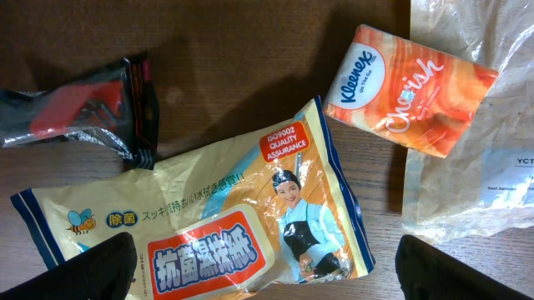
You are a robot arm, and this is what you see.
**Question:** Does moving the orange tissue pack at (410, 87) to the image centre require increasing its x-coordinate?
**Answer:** No

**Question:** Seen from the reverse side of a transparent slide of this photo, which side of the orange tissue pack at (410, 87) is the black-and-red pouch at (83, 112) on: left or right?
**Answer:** Right

